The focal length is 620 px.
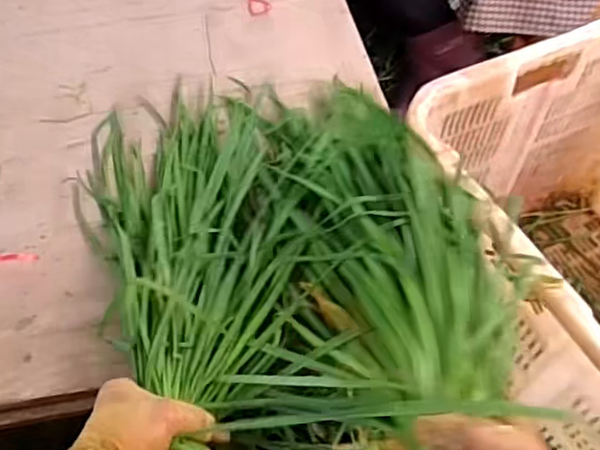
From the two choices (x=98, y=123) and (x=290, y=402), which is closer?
(x=290, y=402)

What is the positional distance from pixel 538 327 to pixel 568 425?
0.123 metres

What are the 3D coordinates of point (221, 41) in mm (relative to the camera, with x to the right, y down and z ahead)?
(-93, -212, 717)

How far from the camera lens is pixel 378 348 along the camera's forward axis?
1.344ft

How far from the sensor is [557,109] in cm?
90.2

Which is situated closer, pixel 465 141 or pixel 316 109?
pixel 316 109

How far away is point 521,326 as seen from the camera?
2.280 feet

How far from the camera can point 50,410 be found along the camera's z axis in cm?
47.5

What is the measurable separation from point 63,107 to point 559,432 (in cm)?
65.2

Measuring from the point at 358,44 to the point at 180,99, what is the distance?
216mm

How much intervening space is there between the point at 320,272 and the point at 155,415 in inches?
6.35

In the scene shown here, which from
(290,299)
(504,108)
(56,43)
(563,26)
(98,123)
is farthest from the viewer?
(563,26)

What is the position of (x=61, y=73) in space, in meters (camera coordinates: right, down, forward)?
(-0.273, -0.173, 0.692)

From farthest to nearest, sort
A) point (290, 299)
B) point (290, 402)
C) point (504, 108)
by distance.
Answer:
point (504, 108), point (290, 299), point (290, 402)

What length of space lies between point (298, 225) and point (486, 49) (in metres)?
0.852

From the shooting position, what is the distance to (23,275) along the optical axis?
1.733 ft

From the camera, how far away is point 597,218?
106.6cm

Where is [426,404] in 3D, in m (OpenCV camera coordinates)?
(0.072, 0.104, 0.362)

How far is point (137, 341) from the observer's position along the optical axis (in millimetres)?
439

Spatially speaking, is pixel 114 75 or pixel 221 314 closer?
pixel 221 314

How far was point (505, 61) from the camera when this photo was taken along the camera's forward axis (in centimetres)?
76.8

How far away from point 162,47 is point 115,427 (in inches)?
18.98

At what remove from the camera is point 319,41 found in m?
0.731
